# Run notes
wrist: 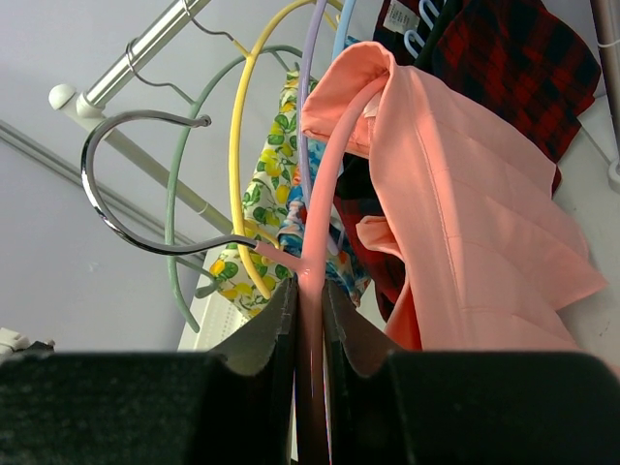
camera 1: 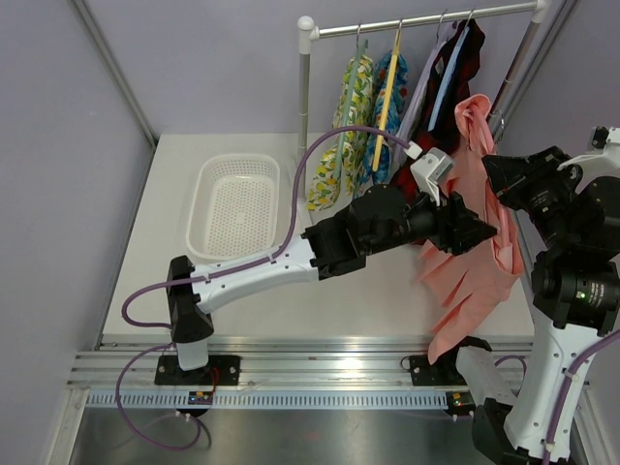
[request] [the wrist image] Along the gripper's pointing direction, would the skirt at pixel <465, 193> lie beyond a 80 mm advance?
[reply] No
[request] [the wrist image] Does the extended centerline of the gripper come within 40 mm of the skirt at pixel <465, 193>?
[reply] No
